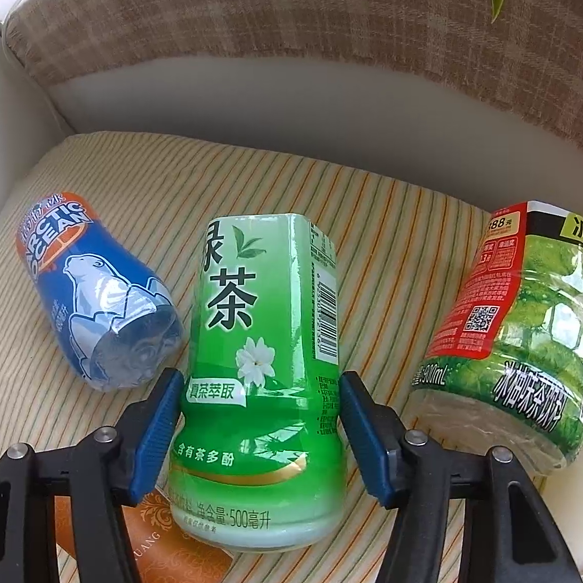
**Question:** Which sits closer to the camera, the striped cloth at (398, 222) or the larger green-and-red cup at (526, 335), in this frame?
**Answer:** the larger green-and-red cup

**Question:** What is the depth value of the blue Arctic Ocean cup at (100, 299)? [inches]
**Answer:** 4.9 in

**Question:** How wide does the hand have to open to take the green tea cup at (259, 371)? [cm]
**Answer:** 4.9 cm

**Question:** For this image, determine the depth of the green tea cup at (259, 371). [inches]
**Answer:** 3.6 in

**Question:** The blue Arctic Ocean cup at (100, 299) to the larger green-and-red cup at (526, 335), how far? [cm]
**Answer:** 16.0 cm

